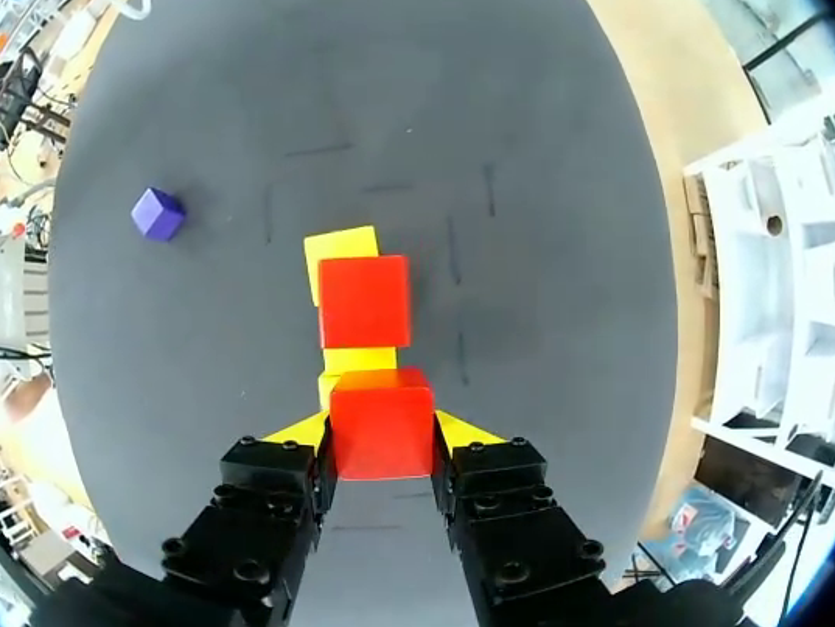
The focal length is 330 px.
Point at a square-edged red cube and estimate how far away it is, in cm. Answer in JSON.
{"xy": [363, 290], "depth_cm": 10.6}
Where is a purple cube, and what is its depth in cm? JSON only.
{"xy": [159, 213], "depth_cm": 19.5}
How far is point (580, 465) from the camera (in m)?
0.22
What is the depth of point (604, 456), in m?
0.22
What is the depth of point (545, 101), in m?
0.22
